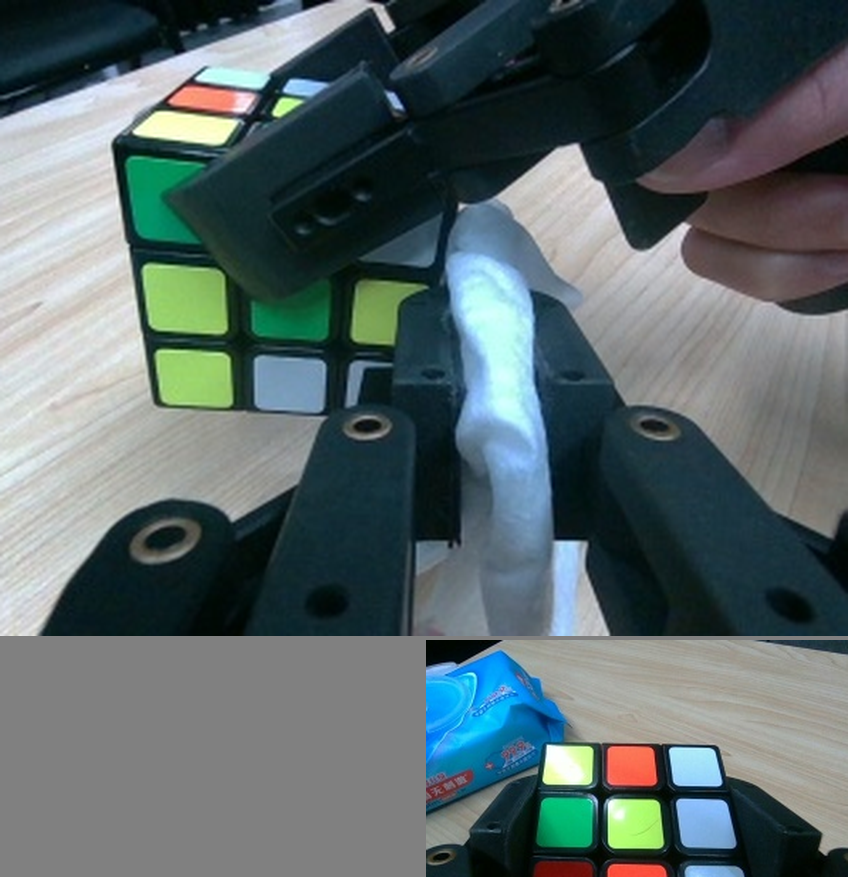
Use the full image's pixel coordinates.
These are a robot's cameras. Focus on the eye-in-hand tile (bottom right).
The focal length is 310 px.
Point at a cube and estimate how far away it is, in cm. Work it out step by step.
Pixel: (638, 842)
Edge pixels: (531, 847), (743, 850)
Span in pixels = √((743 − 531)² + (850 − 847)²) = 212 px
Real span ≈ 4.9 cm
Distance = focal length × real span / span in pixels = 310 × 4.9 / 212 = 7.2 cm
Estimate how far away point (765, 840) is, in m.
0.064
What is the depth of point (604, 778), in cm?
8.1
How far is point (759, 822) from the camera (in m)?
0.066
